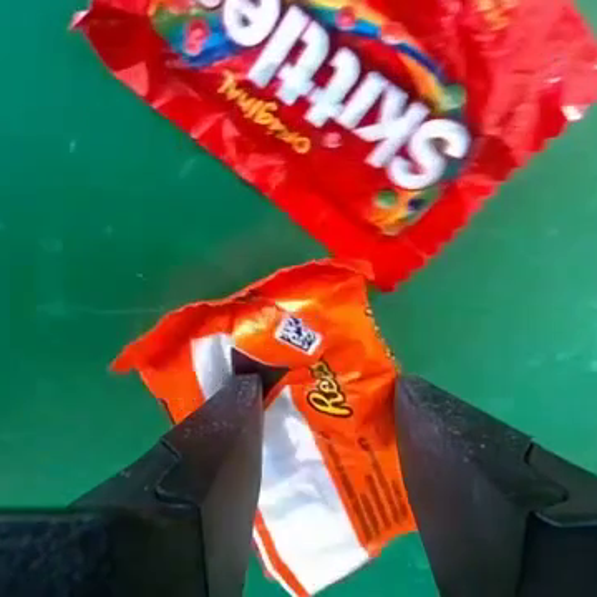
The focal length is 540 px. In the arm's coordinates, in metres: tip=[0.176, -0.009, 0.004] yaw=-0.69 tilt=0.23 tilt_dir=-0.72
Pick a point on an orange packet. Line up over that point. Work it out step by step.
Orange packet: at (300, 390)
Where the gripper would land: (329, 397)
Offset right in the image ~ -0.007 m
Offset up in the image ~ 0.005 m
Image right, in the arm's axes = (cos(yaw), sin(yaw)) = (cos(-0.69), sin(-0.69)) = (0.771, -0.637)
Image up, in the arm's axes = (-sin(yaw), cos(yaw)) = (0.637, 0.771)
Move = offset right * image right + offset up * image up = -0.007 * (0.771, -0.637) + 0.005 * (0.637, 0.771) = (-0.002, 0.008) m
Goal = tip + move = (0.176, -0.009) + (-0.002, 0.008) = (0.174, -0.001) m
Distance to move = sqrt((-0.002)**2 + 0.008**2) = 0.008 m
Lined up before moving (within 0.02 m)? 0.008 < 0.02, so yes
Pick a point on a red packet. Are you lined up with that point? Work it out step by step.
Red packet: at (344, 100)
Where the gripper would land: (329, 397)
Offset right in the image ~ 0.001 m
Offset up in the image ~ 0.057 m
Image right, in the arm's axes = (cos(yaw), sin(yaw)) = (cos(-0.69), sin(-0.69)) = (0.771, -0.637)
Image up, in the arm's axes = (-sin(yaw), cos(yaw)) = (0.637, 0.771)
Move = offset right * image right + offset up * image up = 0.001 * (0.771, -0.637) + 0.057 * (0.637, 0.771) = (0.037, 0.043) m
Goal = tip + move = (0.176, -0.009) + (0.037, 0.043) = (0.213, 0.034) m
Distance to move = sqrt(0.037**2 + 0.043**2) = 0.057 m
Lined up (within 0.02 m)? 0.057 >= 0.02, so no
